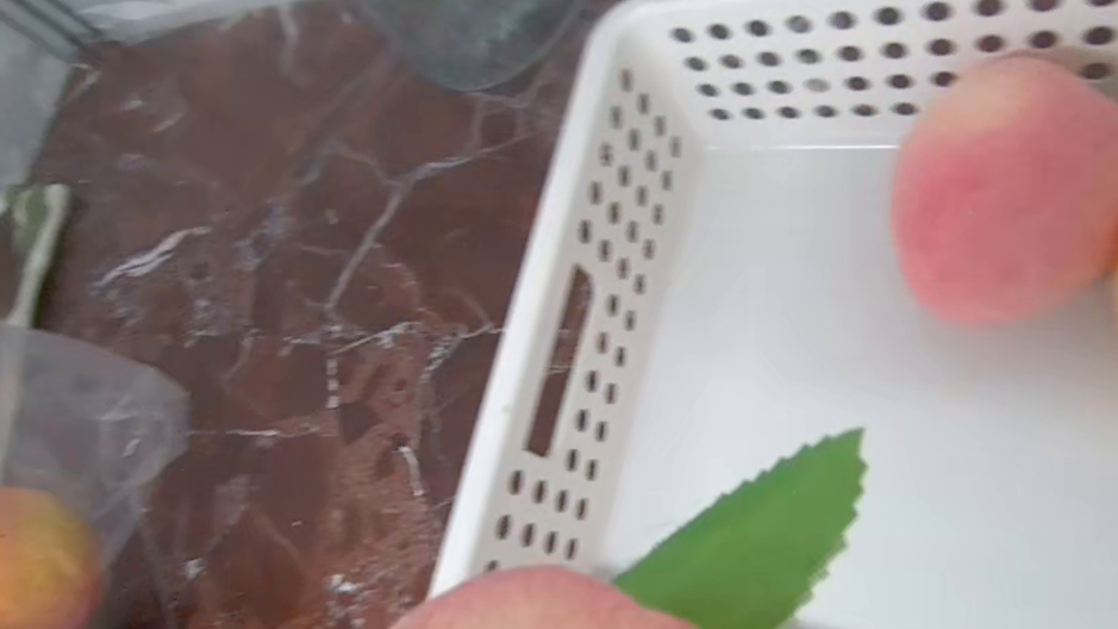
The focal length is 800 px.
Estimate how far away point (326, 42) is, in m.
0.535
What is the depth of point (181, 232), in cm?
55.2
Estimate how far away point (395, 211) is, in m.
0.454
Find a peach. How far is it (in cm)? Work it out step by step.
Position in the image: (1029, 166)
Endpoints: (911, 132), (1112, 266)
Size in pixels = sqrt((1112 - 911)^2 + (266 - 132)^2) = 242 px
True size: about 6.9 cm
Distance = focal length * true size / size in pixels = 800 * 6.9 / 242 = 22.8 cm
